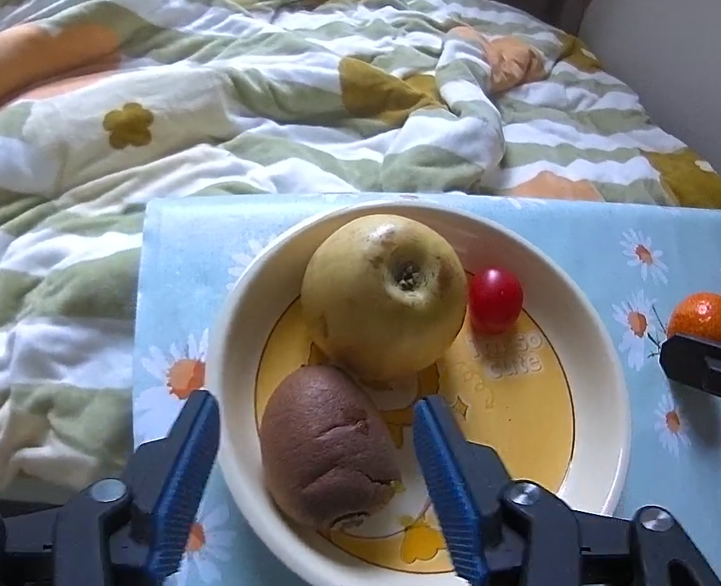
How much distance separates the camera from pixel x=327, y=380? 17.8 cm.
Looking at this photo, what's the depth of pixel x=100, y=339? 36.2 cm.
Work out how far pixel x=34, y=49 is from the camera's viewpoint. 47.0 cm.
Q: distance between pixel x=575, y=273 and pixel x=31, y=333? 45.0 cm.
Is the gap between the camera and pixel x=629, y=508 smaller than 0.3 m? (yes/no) Yes.
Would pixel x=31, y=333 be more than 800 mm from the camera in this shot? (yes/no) No.
